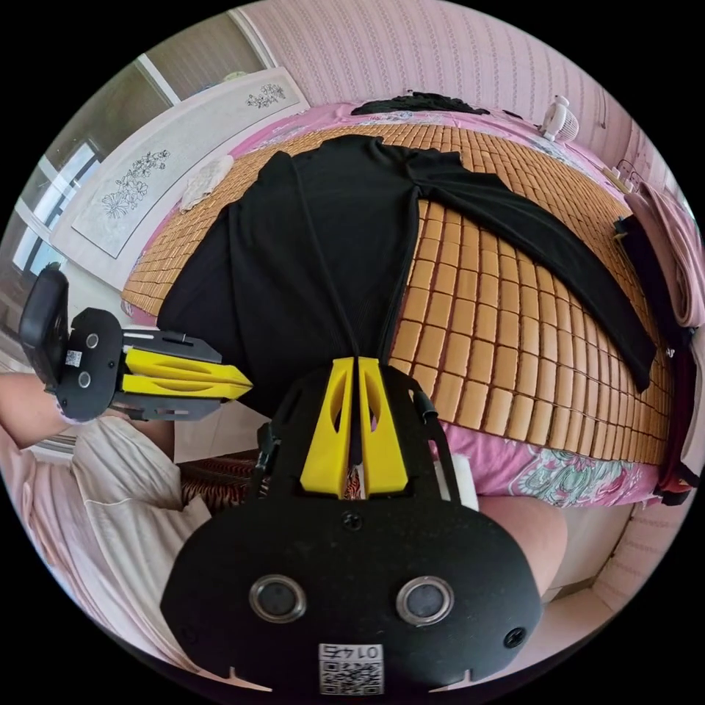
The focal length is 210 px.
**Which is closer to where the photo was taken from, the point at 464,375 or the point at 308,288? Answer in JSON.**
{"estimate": "point at 464,375"}

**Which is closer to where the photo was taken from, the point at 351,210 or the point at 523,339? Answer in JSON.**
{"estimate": "point at 523,339"}

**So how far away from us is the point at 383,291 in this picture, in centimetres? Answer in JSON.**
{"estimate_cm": 22}

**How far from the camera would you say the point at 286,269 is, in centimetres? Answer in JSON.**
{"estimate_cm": 26}

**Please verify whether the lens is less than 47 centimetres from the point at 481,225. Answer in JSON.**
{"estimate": true}

